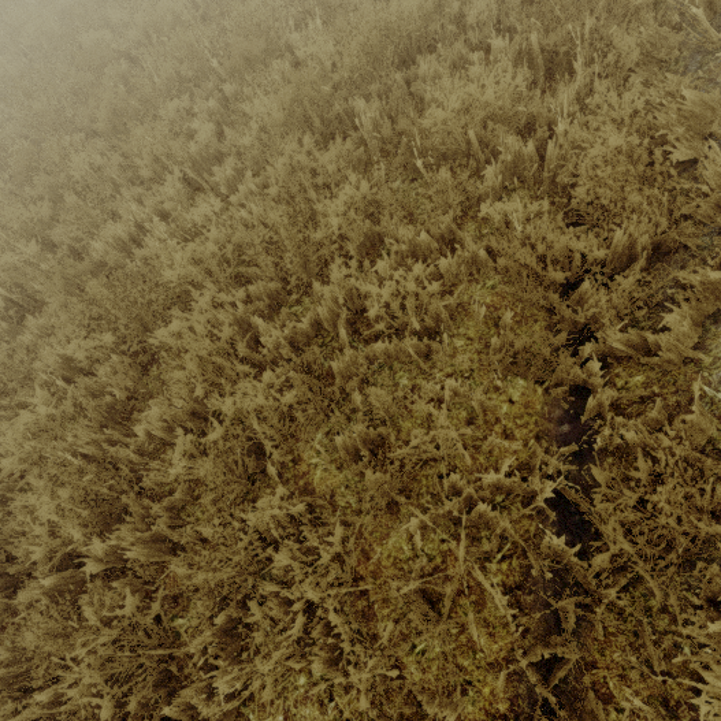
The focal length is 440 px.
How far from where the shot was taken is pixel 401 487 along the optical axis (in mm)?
2807

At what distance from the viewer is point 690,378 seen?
2.51 meters

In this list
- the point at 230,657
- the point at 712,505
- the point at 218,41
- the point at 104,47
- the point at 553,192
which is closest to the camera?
the point at 712,505

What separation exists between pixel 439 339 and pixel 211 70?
497cm

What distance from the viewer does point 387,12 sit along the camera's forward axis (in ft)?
14.2

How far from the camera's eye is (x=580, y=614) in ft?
7.14

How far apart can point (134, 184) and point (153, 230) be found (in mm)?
1329

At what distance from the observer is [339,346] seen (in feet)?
11.6

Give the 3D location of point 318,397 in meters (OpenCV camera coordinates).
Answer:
(-0.30, 0.27, 3.13)

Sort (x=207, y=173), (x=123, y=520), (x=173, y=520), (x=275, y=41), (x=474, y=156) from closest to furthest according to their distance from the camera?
1. (x=173, y=520)
2. (x=123, y=520)
3. (x=474, y=156)
4. (x=207, y=173)
5. (x=275, y=41)

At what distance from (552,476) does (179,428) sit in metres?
2.57

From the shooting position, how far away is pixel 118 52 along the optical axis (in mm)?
6864

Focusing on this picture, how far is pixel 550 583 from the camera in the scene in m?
2.37

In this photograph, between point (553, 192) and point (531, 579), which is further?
point (553, 192)

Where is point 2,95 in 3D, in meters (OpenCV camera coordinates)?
(-6.13, -4.52, 7.78)

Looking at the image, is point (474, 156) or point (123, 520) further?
point (474, 156)

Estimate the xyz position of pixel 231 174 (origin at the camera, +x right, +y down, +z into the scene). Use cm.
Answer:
(-136, -195, 475)

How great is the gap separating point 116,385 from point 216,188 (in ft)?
7.88

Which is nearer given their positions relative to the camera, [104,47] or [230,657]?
[230,657]

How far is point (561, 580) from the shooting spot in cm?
236

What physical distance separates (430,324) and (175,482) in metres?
2.31

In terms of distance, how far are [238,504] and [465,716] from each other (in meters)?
1.91

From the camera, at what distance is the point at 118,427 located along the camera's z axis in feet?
12.0
